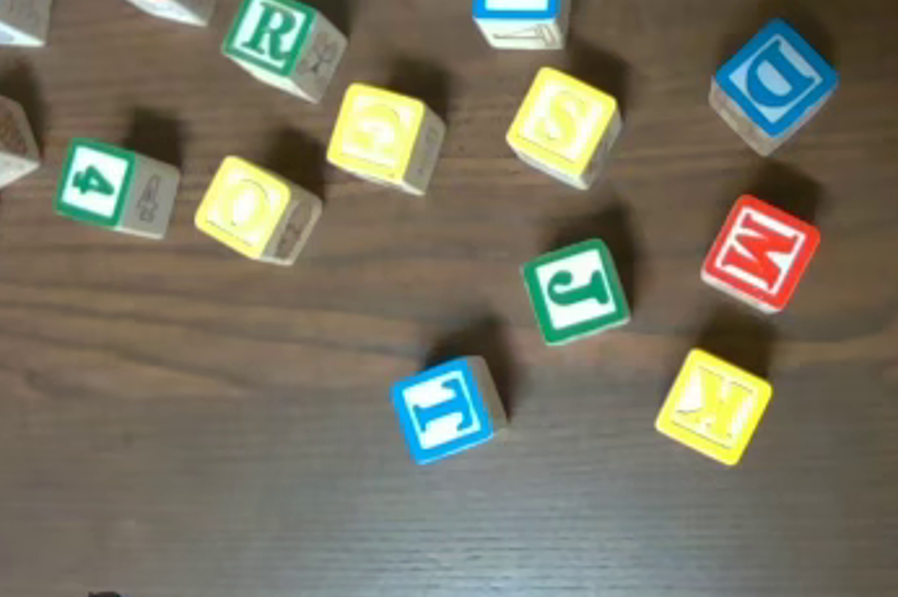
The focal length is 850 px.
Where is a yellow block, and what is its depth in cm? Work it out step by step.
Location: (720, 398)
Edges: (672, 386), (756, 428)
Span in the image = √((756 − 672)² + (428 − 386)²) = 94 px
Physical span ≈ 3.1 cm
Depth = focal length × physical span / span in the image = 850 × 3.1 / 94 = 28.0 cm
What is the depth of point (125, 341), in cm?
34.8
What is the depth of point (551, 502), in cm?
31.9
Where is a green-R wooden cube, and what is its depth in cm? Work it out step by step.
Location: (286, 48)
Edges: (234, 18), (336, 69)
Span in the image = √((336 − 234)² + (69 − 18)²) = 114 px
Physical span ≈ 4.0 cm
Depth = focal length × physical span / span in the image = 850 × 4.0 / 114 = 29.8 cm
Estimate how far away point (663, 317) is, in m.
0.314
